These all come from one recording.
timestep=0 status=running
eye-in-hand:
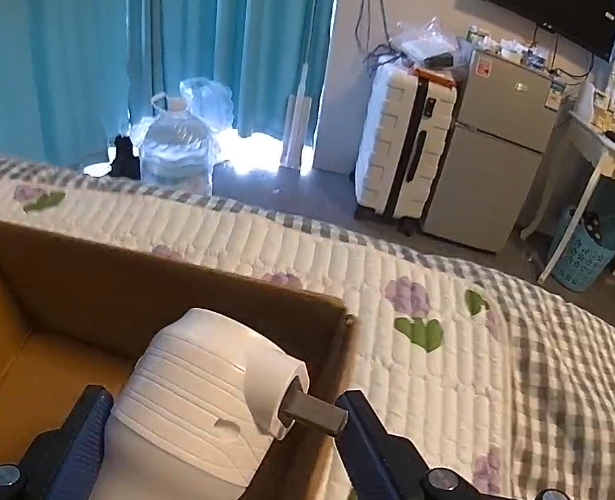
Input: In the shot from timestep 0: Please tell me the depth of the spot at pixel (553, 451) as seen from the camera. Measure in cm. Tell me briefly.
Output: The spot at pixel (553, 451) sits about 27 cm away.
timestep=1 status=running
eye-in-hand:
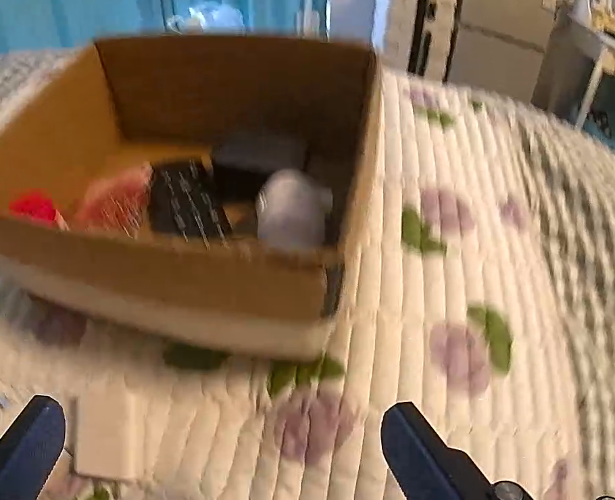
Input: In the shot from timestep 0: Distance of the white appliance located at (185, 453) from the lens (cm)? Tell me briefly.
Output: Roughly 9 cm.
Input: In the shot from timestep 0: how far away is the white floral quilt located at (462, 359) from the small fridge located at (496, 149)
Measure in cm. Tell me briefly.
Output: Roughly 138 cm in a straight line.
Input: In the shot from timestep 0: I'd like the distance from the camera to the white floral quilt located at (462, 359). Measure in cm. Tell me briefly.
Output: Estimated at 30 cm.
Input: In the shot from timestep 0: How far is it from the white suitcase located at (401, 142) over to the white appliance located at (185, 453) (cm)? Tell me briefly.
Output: ~152 cm
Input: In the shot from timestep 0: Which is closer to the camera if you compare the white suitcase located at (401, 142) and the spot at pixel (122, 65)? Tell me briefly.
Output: The white suitcase located at (401, 142), I think.
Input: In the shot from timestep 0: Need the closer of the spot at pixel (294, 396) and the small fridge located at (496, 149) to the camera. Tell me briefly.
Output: The spot at pixel (294, 396) is nearer the lens.
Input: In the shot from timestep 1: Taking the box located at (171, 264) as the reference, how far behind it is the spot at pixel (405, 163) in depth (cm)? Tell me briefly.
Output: Close to 18 cm.
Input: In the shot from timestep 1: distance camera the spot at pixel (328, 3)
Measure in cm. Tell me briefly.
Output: Depth: 176 cm.
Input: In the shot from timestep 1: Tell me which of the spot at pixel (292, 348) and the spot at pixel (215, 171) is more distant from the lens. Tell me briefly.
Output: I think the spot at pixel (215, 171).
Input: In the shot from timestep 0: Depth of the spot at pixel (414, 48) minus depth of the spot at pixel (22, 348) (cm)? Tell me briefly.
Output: The spot at pixel (414, 48) sits 114 cm further back.
